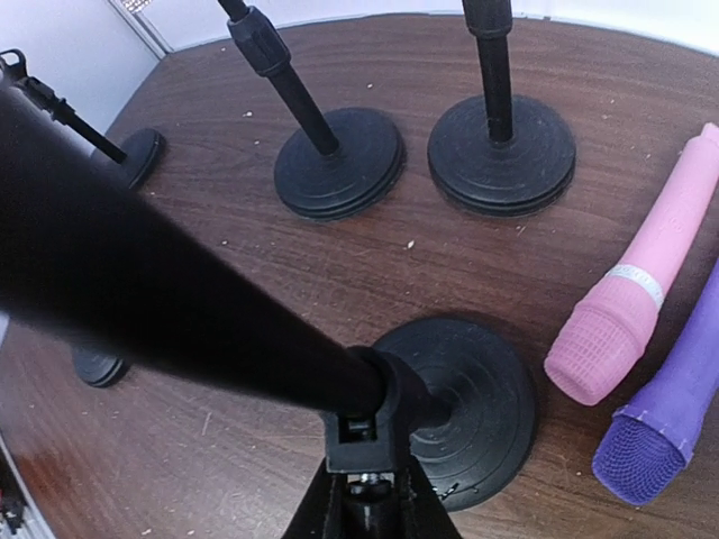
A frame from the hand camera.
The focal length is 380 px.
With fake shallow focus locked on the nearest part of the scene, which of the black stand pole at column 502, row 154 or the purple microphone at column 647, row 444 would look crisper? The purple microphone.
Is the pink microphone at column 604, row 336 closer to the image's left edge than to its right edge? No.
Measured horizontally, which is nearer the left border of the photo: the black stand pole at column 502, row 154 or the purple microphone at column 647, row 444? The black stand pole.
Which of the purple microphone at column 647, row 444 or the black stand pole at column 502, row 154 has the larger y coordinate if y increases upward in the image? The black stand pole.
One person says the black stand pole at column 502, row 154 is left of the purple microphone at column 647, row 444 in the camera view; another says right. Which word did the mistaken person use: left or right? Right.
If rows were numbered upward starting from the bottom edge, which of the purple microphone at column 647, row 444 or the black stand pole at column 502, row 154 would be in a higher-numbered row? The black stand pole.
